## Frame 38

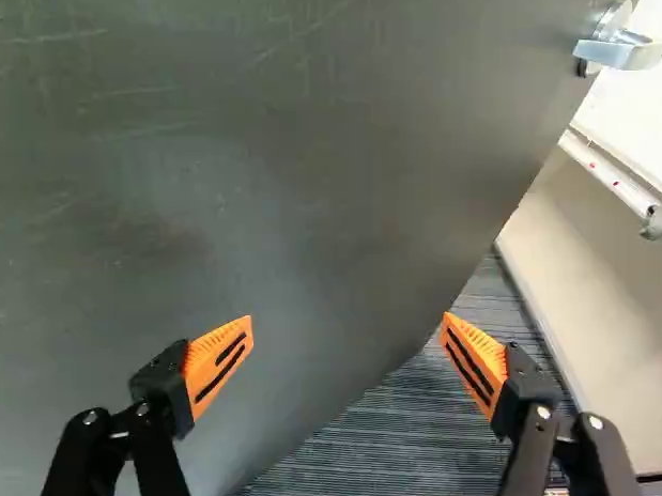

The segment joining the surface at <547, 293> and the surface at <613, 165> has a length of 0.583 metres.
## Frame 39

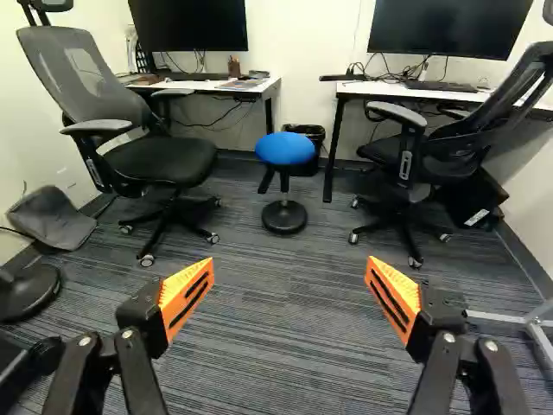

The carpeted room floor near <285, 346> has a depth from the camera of 0.889 metres.
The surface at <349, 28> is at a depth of 1.422 metres.
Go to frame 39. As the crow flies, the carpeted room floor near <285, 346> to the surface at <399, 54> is 1.875 metres.
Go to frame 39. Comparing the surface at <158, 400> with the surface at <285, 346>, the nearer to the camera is the surface at <158, 400>.
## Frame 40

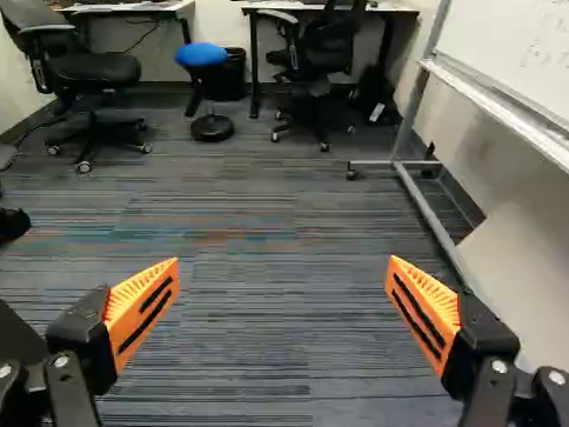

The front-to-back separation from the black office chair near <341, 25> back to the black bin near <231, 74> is 0.865 metres.
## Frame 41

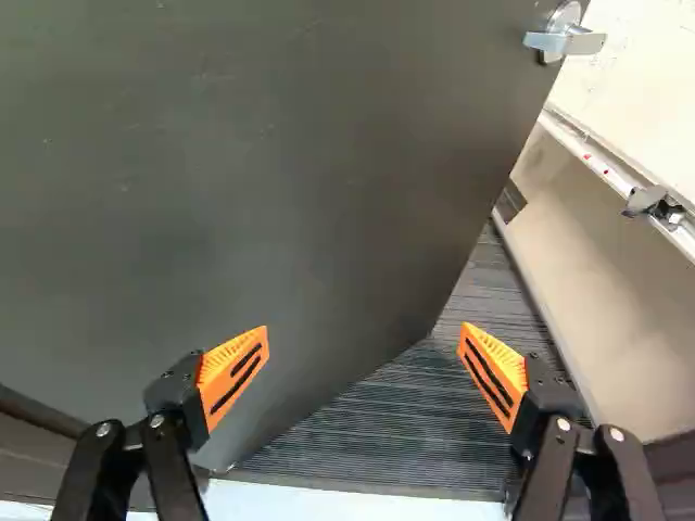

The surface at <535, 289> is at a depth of 1.252 metres.
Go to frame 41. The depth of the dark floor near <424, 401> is 0.978 metres.
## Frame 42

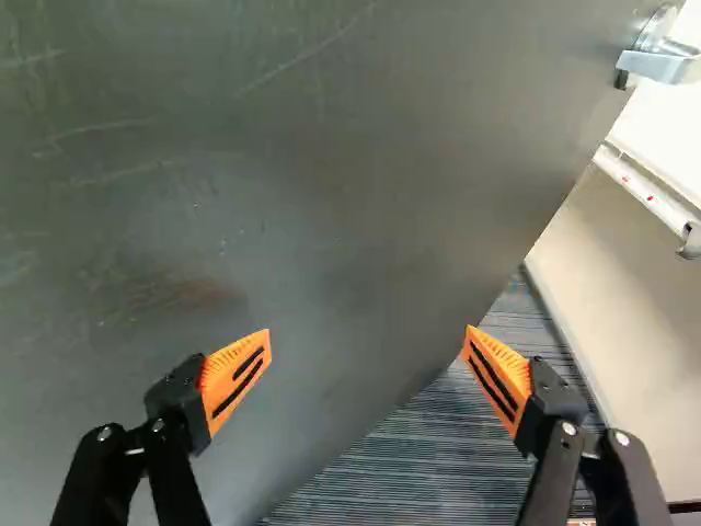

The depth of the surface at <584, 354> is 1.045 metres.
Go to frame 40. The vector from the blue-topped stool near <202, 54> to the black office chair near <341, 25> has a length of 0.832 metres.
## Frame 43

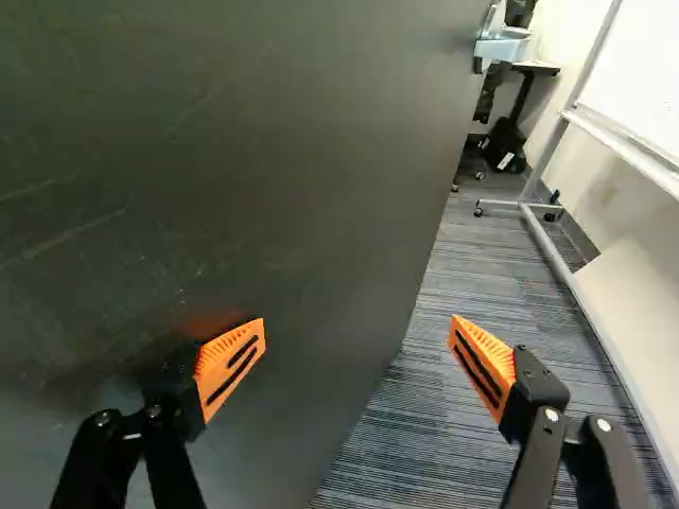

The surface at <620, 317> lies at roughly 1.024 metres from the camera.
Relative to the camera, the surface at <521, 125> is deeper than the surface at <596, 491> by 2.259 metres.
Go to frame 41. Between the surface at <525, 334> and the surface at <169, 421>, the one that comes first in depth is the surface at <169, 421>.
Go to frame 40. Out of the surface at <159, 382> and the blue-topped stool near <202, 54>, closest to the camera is the surface at <159, 382>.
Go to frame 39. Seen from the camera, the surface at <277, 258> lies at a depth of 1.244 metres.
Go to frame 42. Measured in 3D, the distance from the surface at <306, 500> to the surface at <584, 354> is 1.172 metres.
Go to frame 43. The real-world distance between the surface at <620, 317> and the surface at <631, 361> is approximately 0.180 metres.
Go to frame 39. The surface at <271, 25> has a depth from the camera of 1.482 metres.
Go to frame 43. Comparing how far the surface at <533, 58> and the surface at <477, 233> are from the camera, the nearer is the surface at <477, 233>.
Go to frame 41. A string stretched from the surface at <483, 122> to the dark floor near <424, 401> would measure 0.921 metres.
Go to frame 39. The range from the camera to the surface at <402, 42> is 1.294 metres.
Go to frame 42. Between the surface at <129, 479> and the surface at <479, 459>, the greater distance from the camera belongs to the surface at <479, 459>.
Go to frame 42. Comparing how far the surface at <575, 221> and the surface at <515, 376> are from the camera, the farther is the surface at <575, 221>.
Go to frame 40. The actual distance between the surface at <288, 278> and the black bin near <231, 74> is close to 1.985 metres.
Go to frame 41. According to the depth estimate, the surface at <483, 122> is 0.483 metres from the camera.
